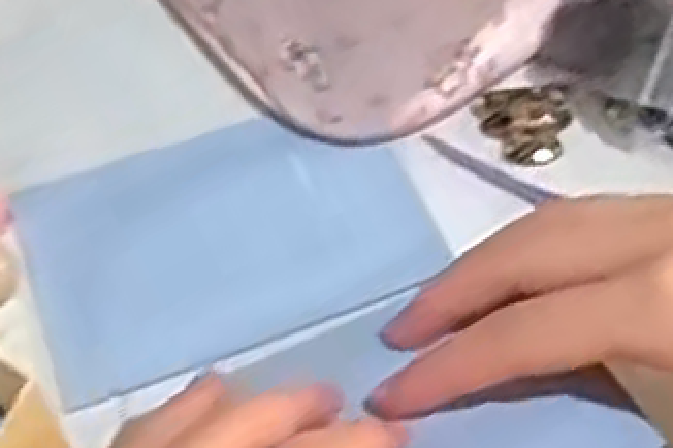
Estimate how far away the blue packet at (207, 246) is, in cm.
39.3
